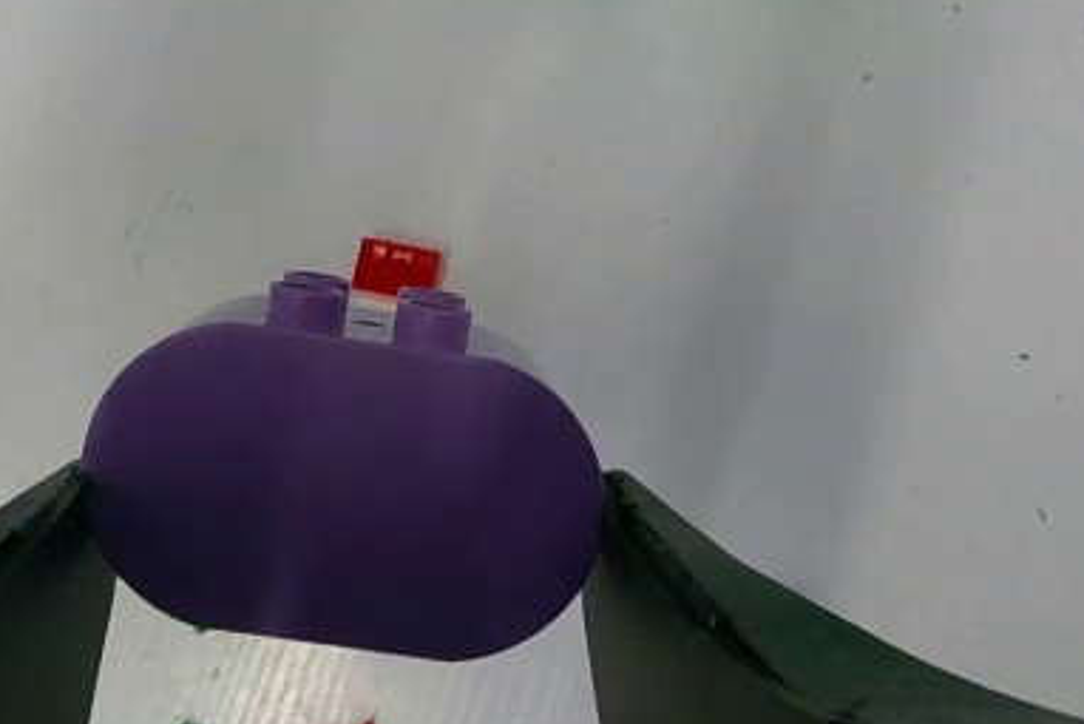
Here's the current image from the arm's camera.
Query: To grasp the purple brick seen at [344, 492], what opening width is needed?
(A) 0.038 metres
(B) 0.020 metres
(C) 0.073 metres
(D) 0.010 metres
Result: (A) 0.038 metres
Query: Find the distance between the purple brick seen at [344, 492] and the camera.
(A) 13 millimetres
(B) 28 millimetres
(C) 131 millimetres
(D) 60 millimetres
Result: (C) 131 millimetres
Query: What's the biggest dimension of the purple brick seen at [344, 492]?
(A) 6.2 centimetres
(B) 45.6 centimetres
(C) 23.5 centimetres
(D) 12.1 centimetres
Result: (A) 6.2 centimetres
